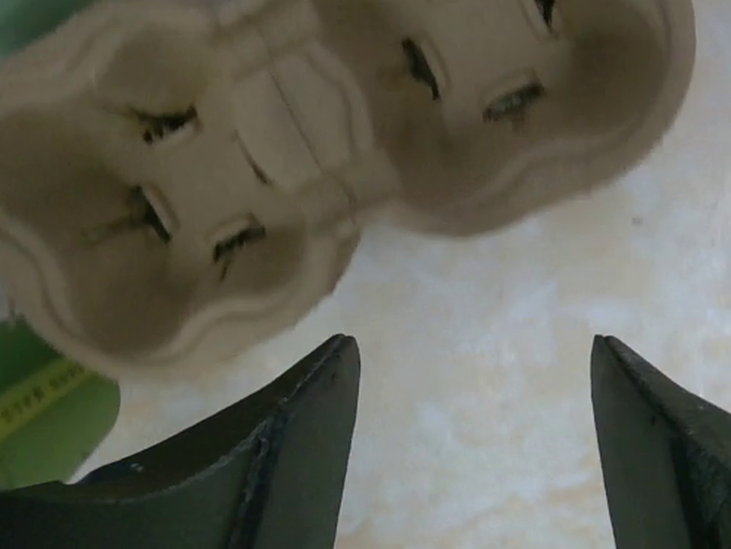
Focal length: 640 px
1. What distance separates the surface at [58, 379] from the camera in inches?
10.2 inches
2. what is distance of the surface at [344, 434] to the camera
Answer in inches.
5.3 inches
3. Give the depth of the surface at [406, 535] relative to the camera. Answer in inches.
12.0 inches
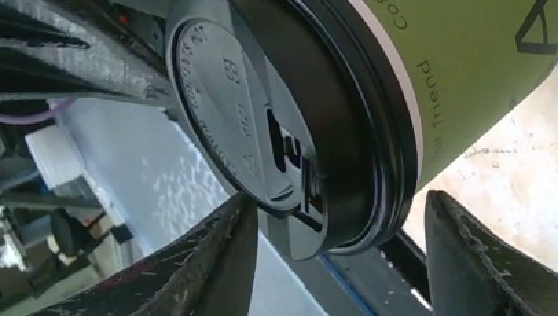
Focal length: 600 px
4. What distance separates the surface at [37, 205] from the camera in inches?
134.6 inches
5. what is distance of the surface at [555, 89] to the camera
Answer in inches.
8.4 inches
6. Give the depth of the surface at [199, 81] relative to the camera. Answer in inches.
6.8 inches
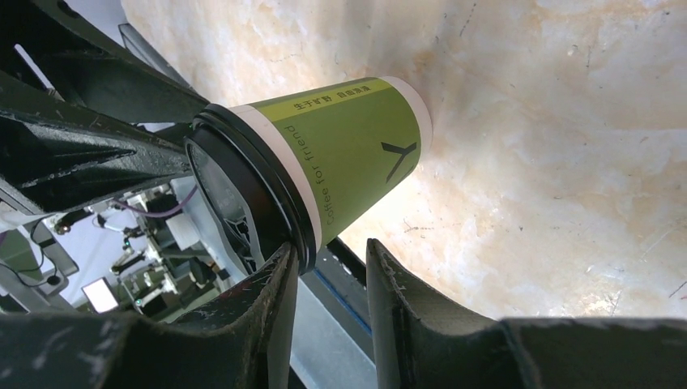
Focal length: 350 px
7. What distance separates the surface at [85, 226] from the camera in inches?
140.1 inches
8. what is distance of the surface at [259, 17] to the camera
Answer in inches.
11.3 inches
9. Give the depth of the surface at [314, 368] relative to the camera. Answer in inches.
26.1 inches
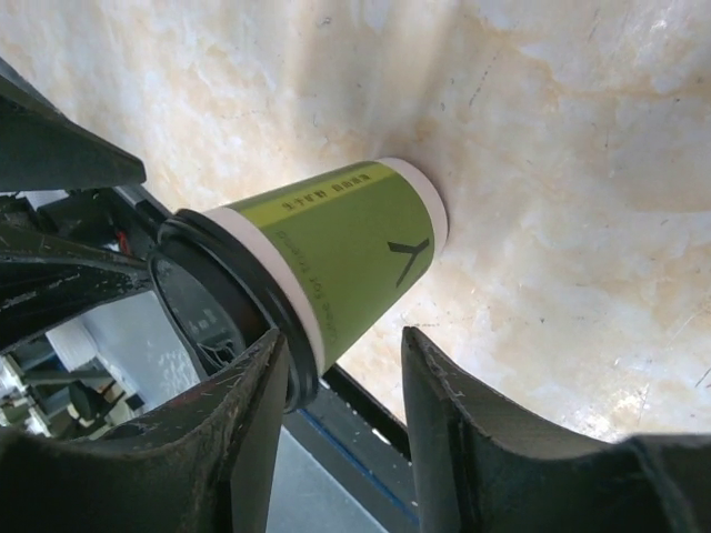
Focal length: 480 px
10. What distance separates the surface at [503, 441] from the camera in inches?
2.5 inches
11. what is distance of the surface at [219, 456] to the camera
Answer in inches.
2.7 inches
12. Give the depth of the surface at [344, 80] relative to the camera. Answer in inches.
9.5 inches
